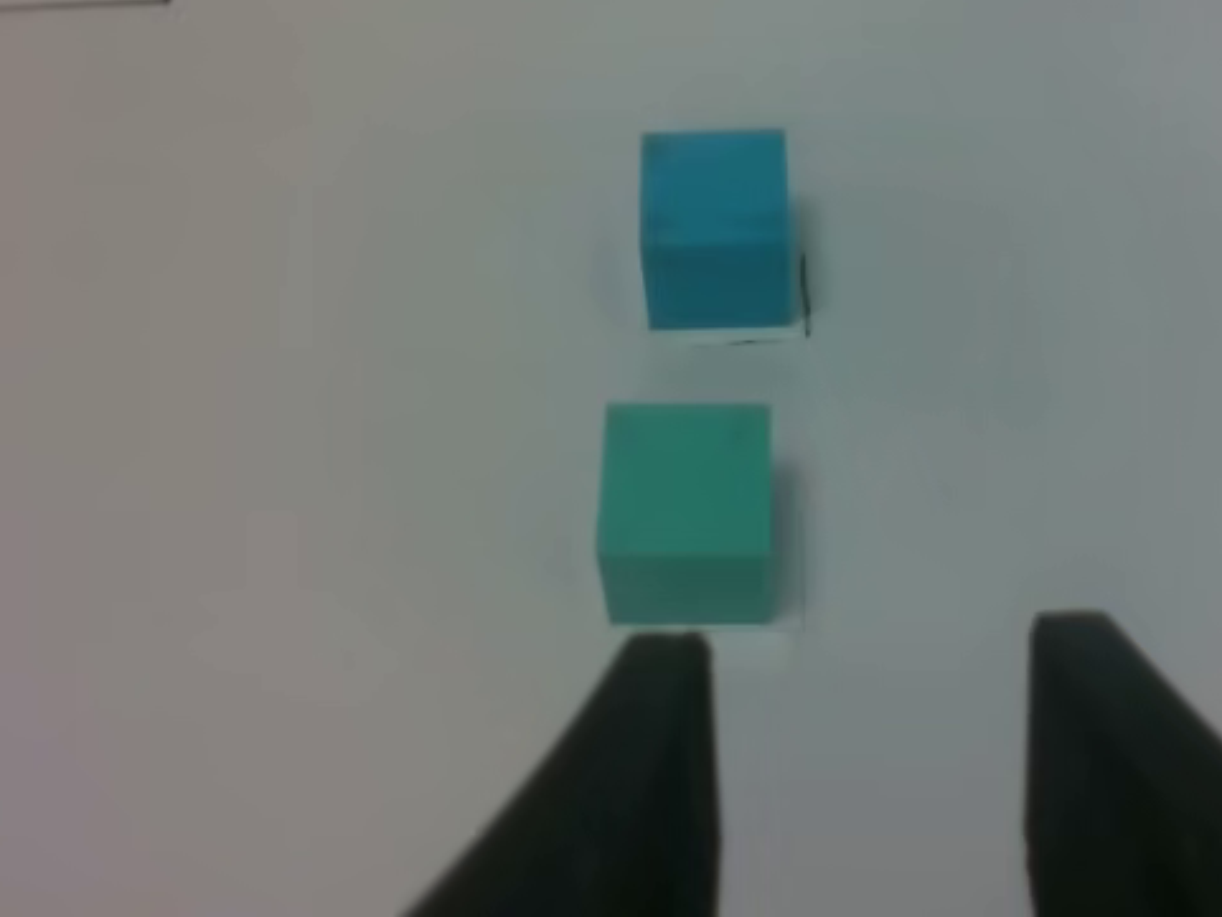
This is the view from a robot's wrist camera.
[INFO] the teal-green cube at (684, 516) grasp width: 40 millimetres
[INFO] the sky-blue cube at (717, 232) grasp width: 40 millimetres
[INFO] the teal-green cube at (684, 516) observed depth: 360 millimetres
